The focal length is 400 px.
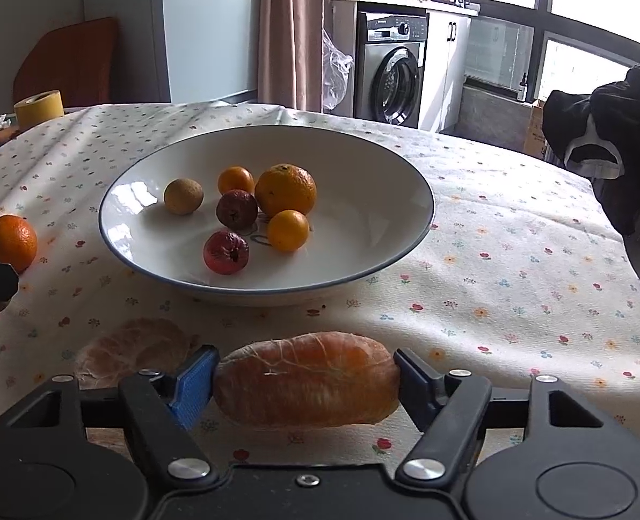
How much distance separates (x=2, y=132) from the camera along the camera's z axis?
19.82 inches

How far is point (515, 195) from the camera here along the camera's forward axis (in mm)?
325

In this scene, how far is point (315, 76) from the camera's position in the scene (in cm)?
126.5

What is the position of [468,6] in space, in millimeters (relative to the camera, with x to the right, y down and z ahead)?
(1010, -1693, 2160)

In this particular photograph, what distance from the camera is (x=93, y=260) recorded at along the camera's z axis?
23.5cm

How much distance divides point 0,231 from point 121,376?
156 millimetres

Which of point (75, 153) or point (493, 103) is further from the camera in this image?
point (493, 103)

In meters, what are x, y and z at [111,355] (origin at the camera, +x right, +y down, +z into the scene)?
(-0.089, 0.042, 0.152)

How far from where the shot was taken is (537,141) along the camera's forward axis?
1996mm

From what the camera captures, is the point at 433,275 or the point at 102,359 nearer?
the point at 102,359

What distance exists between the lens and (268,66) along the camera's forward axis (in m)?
1.15

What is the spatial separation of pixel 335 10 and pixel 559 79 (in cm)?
170.3

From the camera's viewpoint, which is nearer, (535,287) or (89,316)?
(89,316)

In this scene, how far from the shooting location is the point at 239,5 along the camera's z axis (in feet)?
3.26

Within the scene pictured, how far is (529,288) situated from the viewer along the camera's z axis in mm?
227

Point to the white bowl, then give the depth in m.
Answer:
(377, 161), 0.288 m

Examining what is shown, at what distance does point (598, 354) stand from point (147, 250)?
0.27m

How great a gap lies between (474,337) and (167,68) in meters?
1.02
